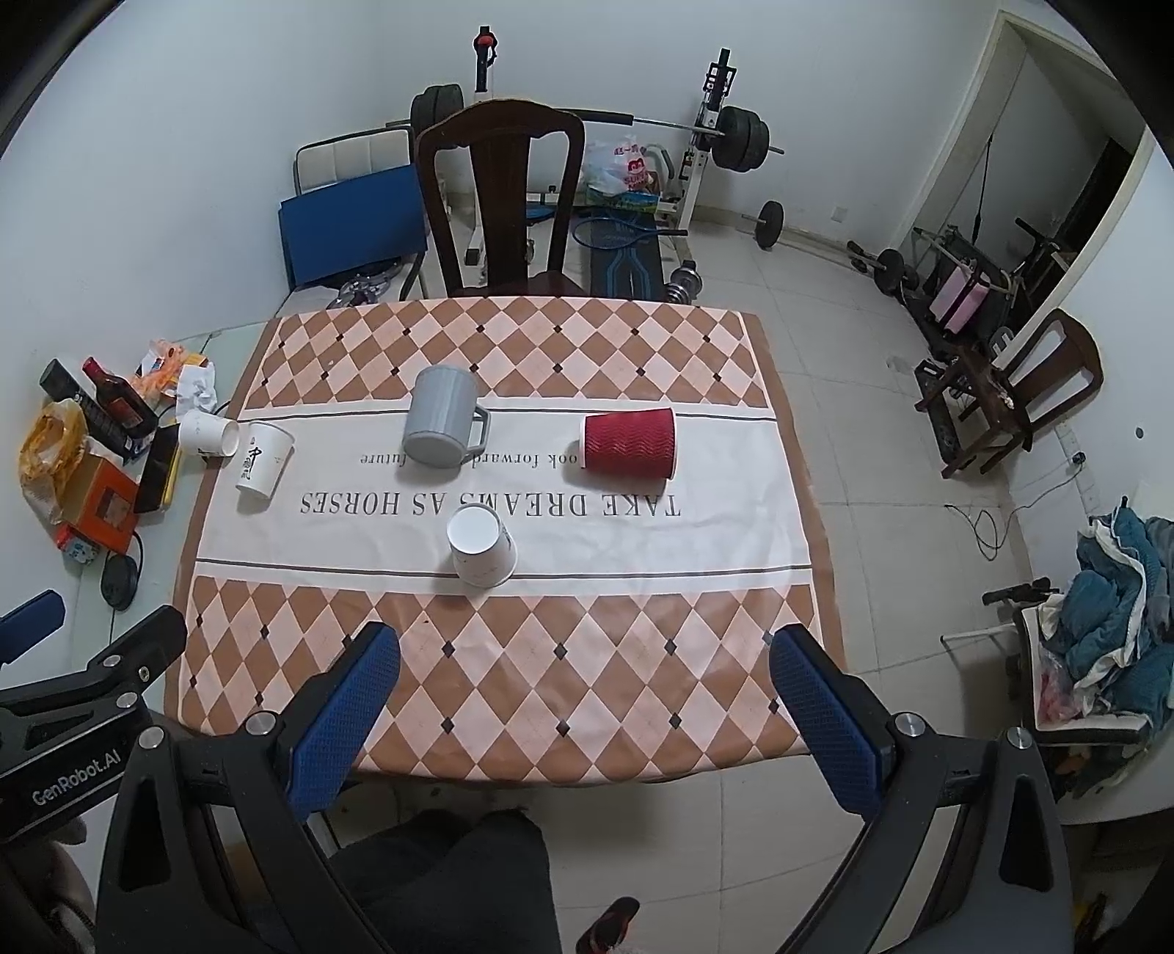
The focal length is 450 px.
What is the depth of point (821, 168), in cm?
174.8
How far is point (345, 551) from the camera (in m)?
0.485
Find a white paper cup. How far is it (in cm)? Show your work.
Pixel: (478, 538)
Edges: (452, 558), (507, 532)
Apparent span = √((507 - 452)² + (558 - 532)²) = 61 px
Physical span ≈ 6.0 cm
Depth = focal length · physical span / apparent span = 450 · 6.0 / 61 = 44.3 cm
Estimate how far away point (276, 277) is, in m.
1.008
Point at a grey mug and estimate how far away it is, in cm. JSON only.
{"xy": [438, 428], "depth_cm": 48.1}
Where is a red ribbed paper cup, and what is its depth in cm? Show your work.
Pixel: (625, 442)
Edges: (580, 443), (675, 443)
Apparent span = 675 - 580 = 95 px
Physical span ≈ 10.6 cm
Depth = focal length · physical span / apparent span = 450 · 10.6 / 95 = 50.2 cm
